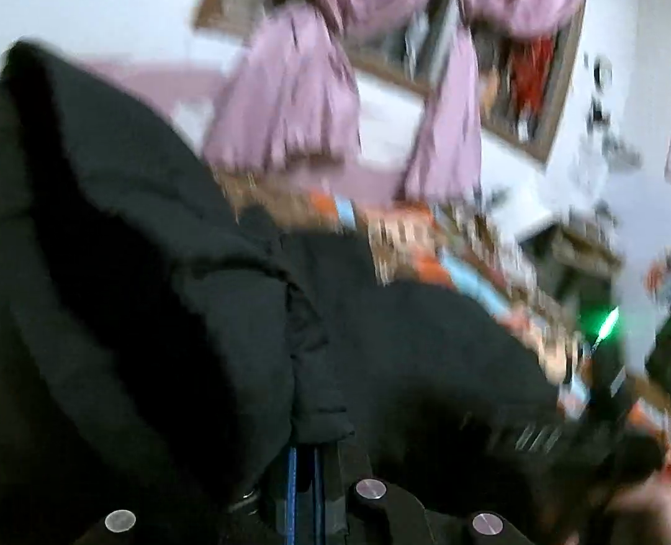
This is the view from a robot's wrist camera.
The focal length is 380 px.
Camera distance of the spot at (454, 153) in metres? Digits only.
=> 1.42
What distance is there between the spot at (476, 166) and the spot at (595, 214) in metres? Digits only.
=> 1.26
Distance between the spot at (454, 153) and the spot at (389, 91) please
[metres] Digits only.
=> 0.35
